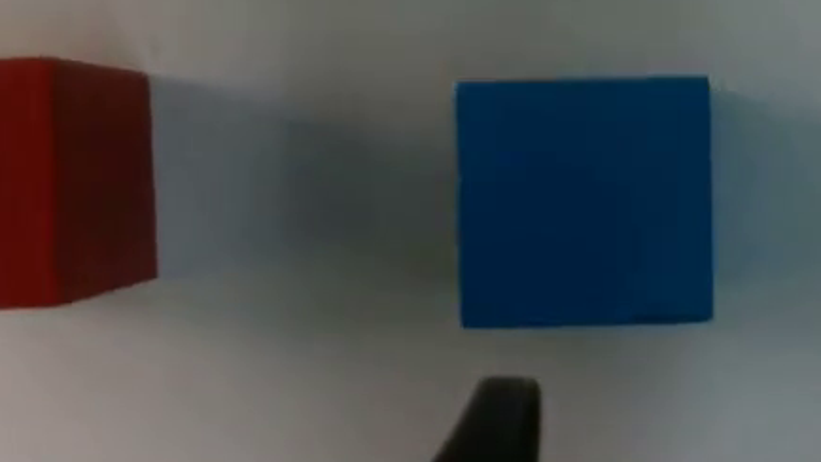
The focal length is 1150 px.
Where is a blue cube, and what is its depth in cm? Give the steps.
Location: (581, 203)
Edges: (459, 205), (712, 199)
Size in the image = √((712 − 459)² + (205 − 199)²) = 253 px
True size ≈ 4.9 cm
Depth = focal length × true size / size in the image = 1150 × 4.9 / 253 = 22.3 cm
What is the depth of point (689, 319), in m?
0.224
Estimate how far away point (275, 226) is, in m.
0.275
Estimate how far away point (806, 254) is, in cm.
27.3
